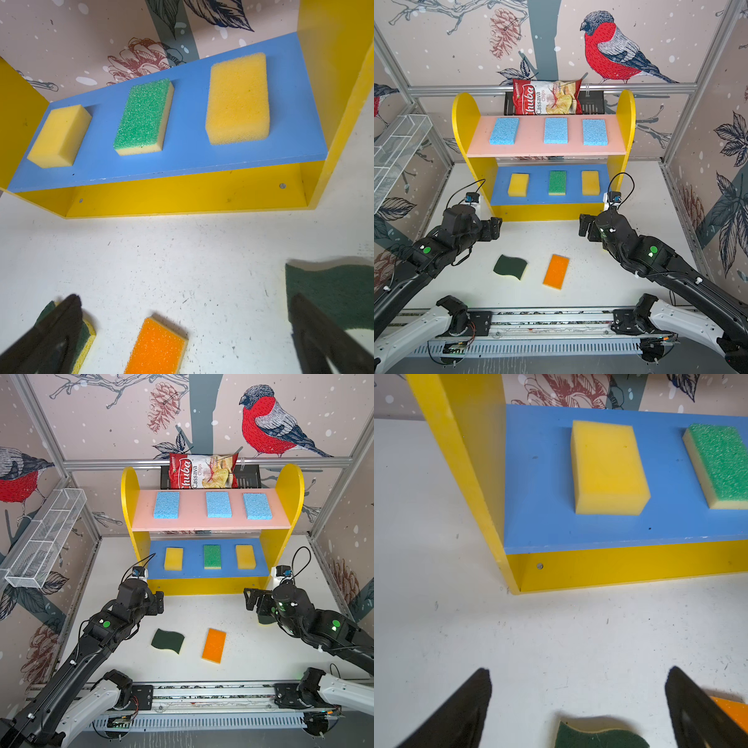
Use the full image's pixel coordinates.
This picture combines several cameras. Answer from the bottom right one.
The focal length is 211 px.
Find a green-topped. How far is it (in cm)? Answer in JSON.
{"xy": [726, 465], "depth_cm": 24.8}
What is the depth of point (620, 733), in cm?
24.9
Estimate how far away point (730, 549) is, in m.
0.392
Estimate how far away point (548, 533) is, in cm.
20.6
